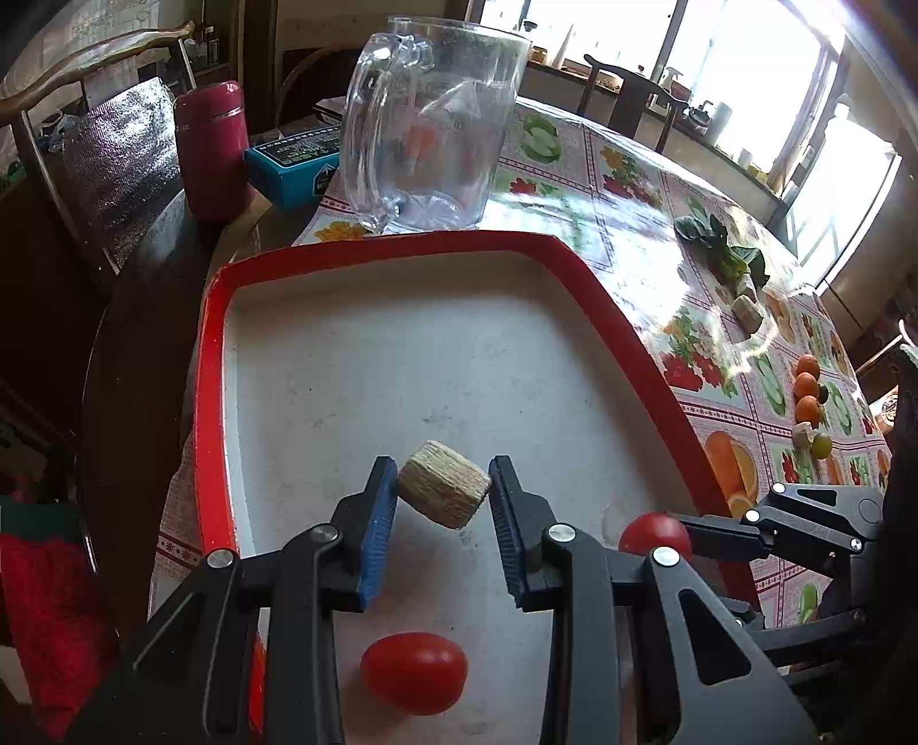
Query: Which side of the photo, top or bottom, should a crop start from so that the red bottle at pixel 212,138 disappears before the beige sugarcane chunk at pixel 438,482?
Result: Top.
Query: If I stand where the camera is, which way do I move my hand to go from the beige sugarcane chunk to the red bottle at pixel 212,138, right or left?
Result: Left.
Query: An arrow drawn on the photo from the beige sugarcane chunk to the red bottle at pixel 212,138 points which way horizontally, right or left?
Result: Left.
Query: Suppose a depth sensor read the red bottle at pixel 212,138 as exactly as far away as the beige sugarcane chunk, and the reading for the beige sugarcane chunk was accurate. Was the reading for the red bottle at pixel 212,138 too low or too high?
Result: Too low.
